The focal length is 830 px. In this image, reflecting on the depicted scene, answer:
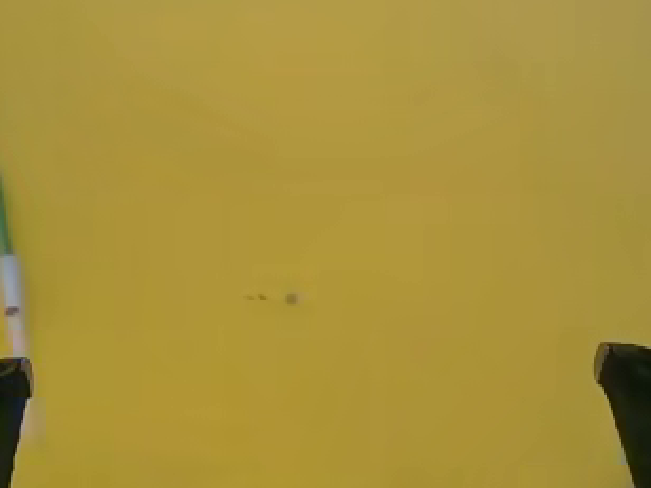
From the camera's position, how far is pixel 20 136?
0.692 feet

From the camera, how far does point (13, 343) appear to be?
0.181m

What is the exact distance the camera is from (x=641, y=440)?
0.318ft

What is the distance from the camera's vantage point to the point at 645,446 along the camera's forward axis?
96mm

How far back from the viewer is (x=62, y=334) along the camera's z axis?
0.185 metres

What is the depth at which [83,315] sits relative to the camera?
7.44 inches
